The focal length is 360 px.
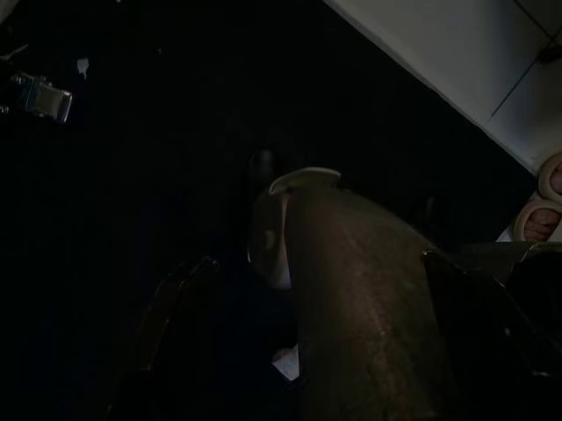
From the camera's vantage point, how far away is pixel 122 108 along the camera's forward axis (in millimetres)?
566

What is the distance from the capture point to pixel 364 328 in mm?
113

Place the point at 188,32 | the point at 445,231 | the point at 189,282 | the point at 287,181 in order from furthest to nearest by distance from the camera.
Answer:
the point at 445,231 → the point at 188,32 → the point at 287,181 → the point at 189,282

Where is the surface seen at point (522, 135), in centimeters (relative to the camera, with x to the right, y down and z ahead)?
(45.7, -14.3, 68.3)

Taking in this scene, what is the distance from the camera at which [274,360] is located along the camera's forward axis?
0.676 m

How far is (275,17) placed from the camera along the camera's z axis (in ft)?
1.895

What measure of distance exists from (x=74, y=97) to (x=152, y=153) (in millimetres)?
140

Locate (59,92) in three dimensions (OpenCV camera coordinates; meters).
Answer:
(-0.306, -0.160, 0.484)

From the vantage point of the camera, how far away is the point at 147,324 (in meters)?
0.076

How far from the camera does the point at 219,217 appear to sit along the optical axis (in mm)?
626

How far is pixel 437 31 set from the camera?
2.008 ft

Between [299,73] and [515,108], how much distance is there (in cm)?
41.9

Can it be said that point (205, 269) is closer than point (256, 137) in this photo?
Yes

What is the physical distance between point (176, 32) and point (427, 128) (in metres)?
0.461

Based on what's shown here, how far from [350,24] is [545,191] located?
0.496 meters

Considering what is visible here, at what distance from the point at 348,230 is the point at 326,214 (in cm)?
2.4

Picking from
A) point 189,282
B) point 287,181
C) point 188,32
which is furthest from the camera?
point 188,32

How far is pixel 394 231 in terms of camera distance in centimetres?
16.0

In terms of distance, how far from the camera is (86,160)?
0.570 meters

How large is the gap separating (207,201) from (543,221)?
0.642 metres

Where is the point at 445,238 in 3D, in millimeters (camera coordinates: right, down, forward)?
(316, 56, 697)

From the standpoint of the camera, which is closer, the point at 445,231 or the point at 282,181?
the point at 282,181
